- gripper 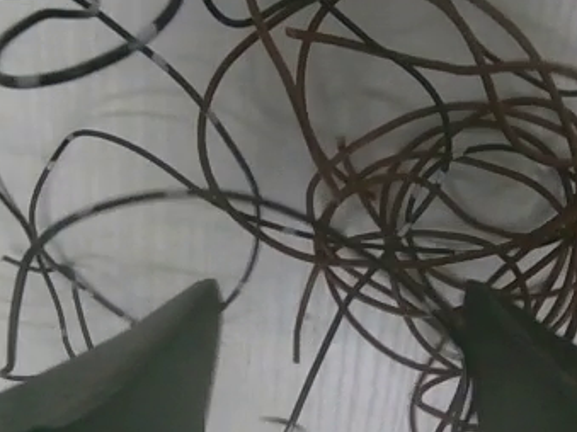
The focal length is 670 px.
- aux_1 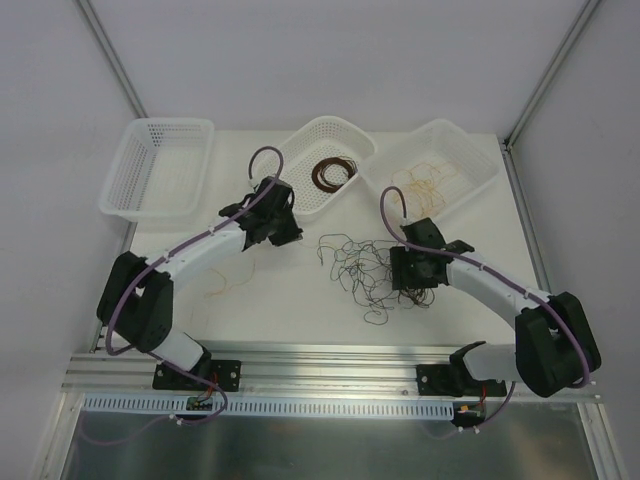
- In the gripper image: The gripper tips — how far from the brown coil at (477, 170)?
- 4.6 centimetres
